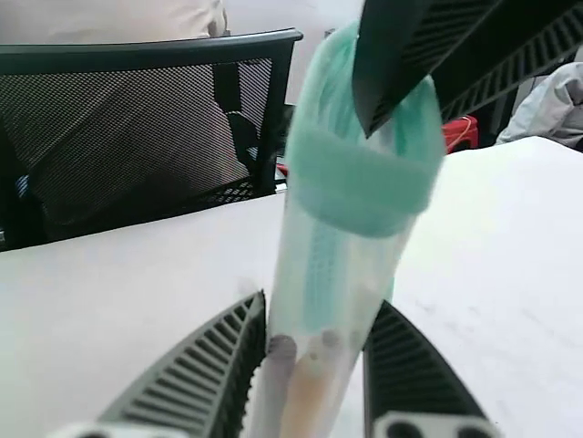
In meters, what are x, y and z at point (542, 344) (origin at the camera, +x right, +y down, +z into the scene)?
(0.168, 0.083, 0.278)

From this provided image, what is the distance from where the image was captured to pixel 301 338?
0.365 ft

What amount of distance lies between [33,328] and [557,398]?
389 mm

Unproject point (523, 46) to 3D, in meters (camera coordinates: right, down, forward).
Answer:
(0.065, -0.049, 0.116)

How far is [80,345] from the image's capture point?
32.3 centimetres

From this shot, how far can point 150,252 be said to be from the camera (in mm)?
422

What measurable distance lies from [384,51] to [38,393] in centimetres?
32.0

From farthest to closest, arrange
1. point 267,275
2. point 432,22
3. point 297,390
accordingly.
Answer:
1. point 267,275
2. point 297,390
3. point 432,22

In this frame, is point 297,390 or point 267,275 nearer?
point 297,390

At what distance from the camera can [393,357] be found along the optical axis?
3.97 inches

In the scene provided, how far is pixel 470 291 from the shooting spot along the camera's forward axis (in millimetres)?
328

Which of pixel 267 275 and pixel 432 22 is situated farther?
pixel 267 275

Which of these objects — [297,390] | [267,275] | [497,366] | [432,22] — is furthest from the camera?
[267,275]

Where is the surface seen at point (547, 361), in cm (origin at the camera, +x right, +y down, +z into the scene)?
(16.5, 9.1, 26.6)

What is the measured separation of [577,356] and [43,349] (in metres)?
0.386

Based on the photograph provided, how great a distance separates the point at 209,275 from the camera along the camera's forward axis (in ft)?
1.248

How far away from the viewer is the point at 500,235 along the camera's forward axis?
38.7 cm

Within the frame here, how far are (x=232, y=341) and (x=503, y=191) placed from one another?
17.22 inches

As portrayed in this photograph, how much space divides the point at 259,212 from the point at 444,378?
0.390 meters

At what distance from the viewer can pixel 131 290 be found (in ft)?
1.228

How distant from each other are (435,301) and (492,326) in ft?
0.139

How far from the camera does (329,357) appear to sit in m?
0.114

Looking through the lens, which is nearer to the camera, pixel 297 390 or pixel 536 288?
pixel 297 390
